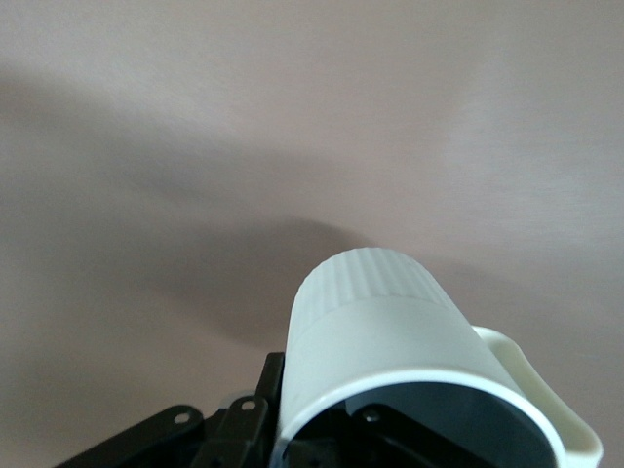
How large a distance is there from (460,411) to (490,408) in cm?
1.6

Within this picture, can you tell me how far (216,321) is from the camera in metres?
0.272

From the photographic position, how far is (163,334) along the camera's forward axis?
0.281 meters

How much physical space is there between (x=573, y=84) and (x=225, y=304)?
0.262 metres

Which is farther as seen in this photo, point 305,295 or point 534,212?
point 534,212

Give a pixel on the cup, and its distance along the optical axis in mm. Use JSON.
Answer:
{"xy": [380, 332], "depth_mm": 103}

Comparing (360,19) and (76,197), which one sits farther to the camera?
(76,197)

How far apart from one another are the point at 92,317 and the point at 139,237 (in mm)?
78

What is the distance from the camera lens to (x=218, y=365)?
27.9 centimetres

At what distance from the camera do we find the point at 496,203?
0.238 metres

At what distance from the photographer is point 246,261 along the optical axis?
26.2cm

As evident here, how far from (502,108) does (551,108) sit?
0.092 feet

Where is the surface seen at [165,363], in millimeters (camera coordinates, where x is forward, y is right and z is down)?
(285, -113, 97)

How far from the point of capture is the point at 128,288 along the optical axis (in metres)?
0.279

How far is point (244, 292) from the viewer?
0.265 meters

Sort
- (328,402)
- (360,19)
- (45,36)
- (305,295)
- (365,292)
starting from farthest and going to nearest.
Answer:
(45,36), (360,19), (305,295), (365,292), (328,402)

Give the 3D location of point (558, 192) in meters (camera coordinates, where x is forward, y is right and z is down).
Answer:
(0.232, 0.151, -0.027)

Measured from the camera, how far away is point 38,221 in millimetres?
281
